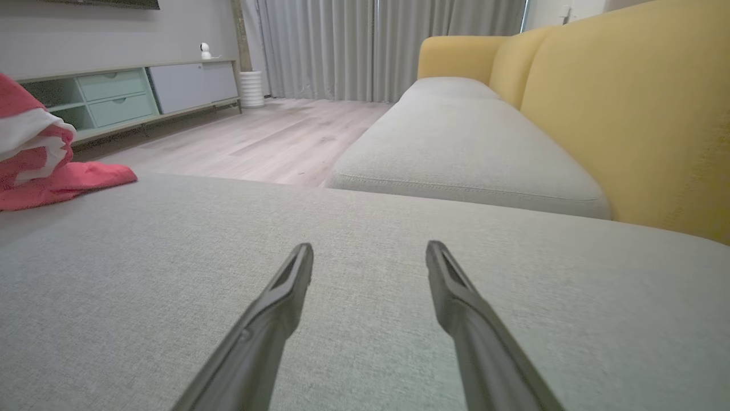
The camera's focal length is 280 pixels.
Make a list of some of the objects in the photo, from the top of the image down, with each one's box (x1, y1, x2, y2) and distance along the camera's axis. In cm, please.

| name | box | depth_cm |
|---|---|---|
| gray curtain | [259, 0, 524, 102] | 334.1 |
| yellow and gray sofa | [326, 0, 730, 244] | 52.7 |
| TV cabinet | [14, 59, 241, 143] | 164.5 |
| white plant pot | [240, 71, 265, 108] | 302.9 |

